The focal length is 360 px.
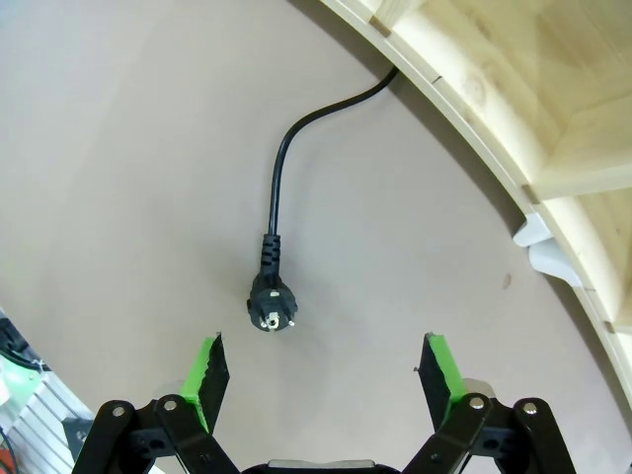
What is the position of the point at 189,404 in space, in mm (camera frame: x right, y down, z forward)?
(-38, 47, 96)

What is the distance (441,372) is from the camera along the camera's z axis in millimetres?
107

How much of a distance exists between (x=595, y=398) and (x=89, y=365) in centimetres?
60.8

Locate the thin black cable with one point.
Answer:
[276, 189]

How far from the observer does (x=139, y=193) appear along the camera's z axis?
0.265 meters

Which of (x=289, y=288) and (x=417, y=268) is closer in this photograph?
(x=289, y=288)

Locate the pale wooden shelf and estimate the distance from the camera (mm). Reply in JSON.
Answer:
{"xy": [513, 89], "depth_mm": 253}

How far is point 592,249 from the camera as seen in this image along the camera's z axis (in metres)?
0.271

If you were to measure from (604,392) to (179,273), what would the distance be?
22.34 inches

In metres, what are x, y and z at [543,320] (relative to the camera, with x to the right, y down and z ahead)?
(0.252, 0.082, 0.336)

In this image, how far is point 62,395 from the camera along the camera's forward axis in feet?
1.190

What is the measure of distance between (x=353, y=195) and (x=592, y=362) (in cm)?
39.2

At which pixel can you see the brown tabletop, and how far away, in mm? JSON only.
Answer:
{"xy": [118, 149], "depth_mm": 262}

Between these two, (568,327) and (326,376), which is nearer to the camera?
(326,376)

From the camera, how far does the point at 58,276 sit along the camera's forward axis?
0.817 ft

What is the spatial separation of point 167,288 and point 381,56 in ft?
0.923

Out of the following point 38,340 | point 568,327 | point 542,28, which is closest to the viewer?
point 38,340

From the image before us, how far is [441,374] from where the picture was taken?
0.106m

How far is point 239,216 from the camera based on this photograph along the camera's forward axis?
11.01 inches

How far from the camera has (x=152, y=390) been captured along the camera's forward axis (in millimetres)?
262
